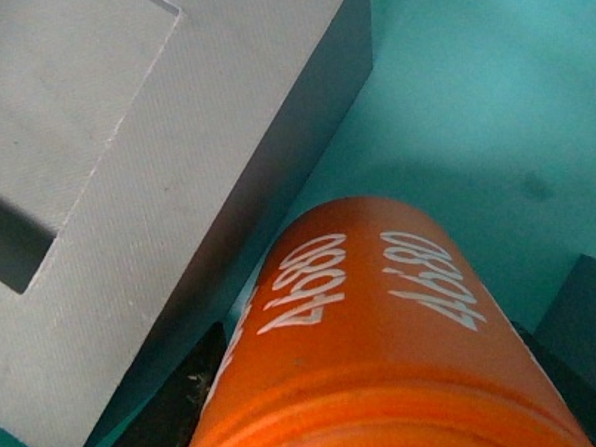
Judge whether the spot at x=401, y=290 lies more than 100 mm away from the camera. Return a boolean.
false
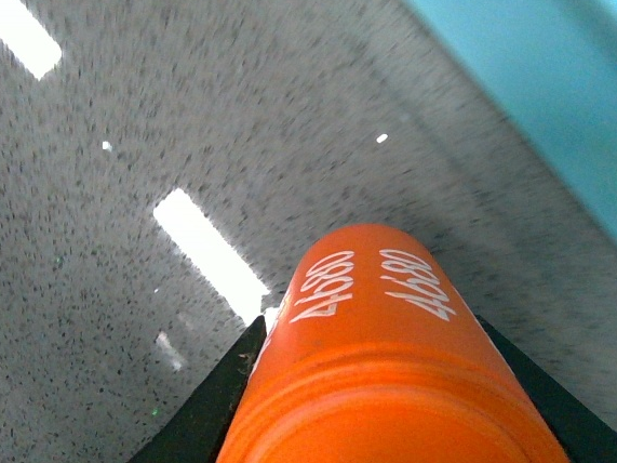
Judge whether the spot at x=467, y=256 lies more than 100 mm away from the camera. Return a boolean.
true
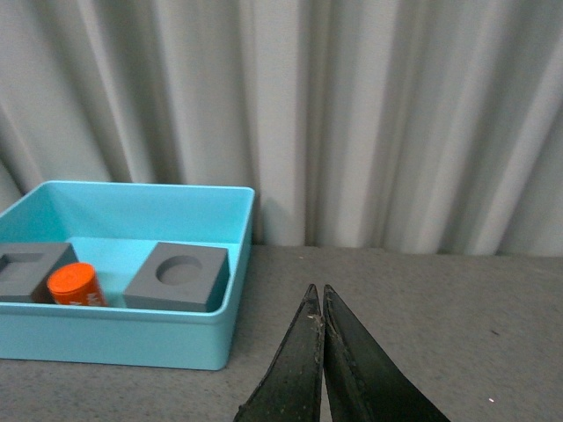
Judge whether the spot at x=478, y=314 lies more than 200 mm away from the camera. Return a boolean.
true
